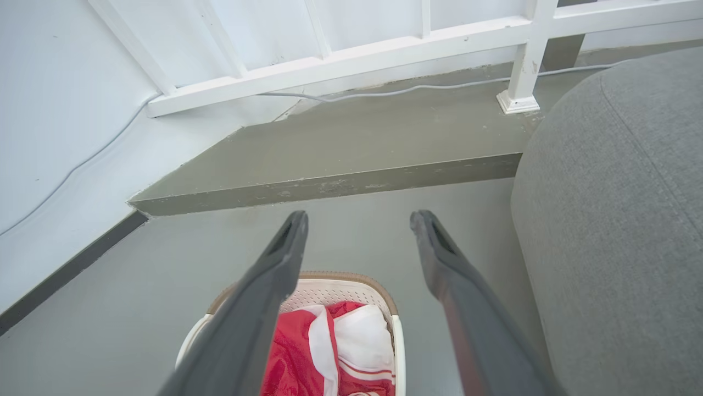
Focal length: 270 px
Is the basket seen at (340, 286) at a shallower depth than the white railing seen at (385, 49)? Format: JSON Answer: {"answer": true}
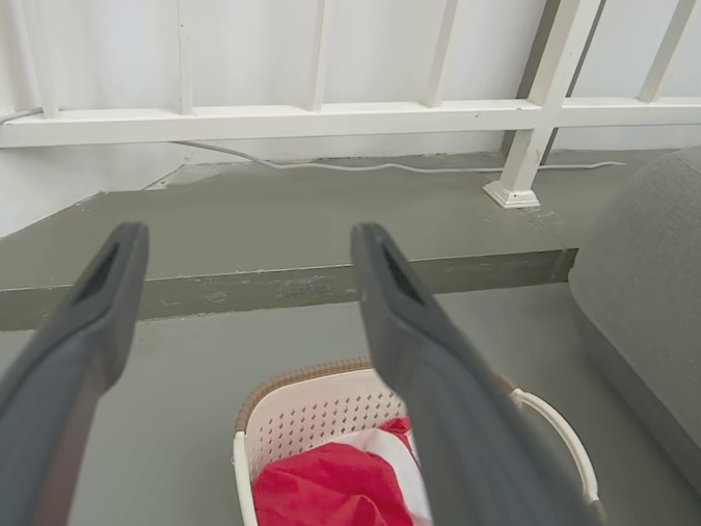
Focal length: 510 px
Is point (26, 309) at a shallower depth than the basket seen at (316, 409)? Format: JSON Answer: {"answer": false}
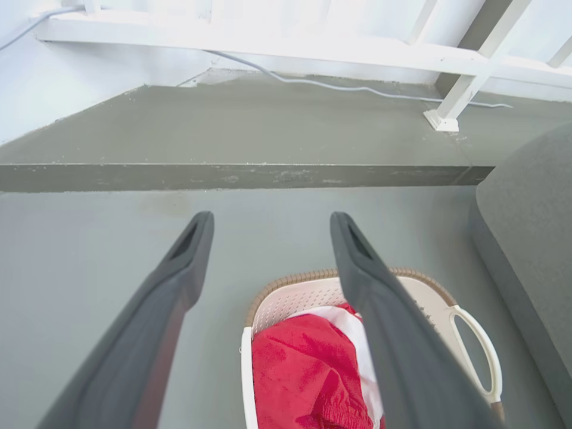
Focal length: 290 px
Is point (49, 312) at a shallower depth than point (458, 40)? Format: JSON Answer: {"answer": true}
